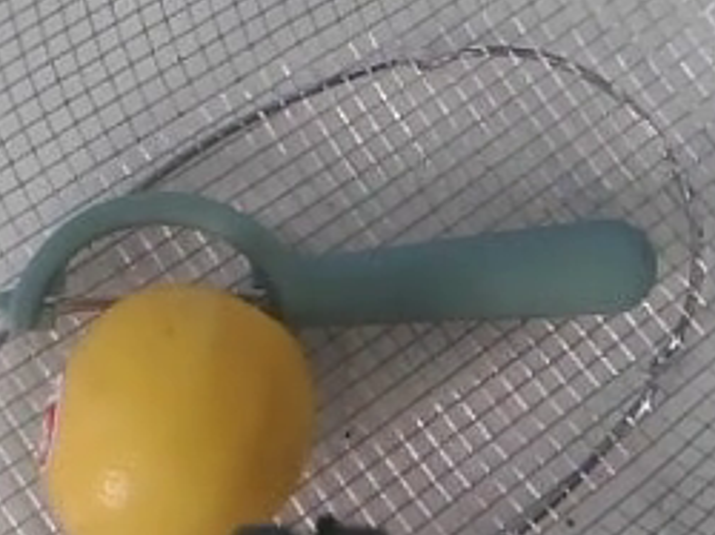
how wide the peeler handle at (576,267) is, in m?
0.020 m
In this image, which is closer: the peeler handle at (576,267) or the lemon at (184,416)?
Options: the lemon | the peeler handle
the lemon
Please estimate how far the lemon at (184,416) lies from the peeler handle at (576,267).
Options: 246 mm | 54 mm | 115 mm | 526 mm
115 mm
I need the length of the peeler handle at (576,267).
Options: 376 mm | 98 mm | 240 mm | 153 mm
98 mm
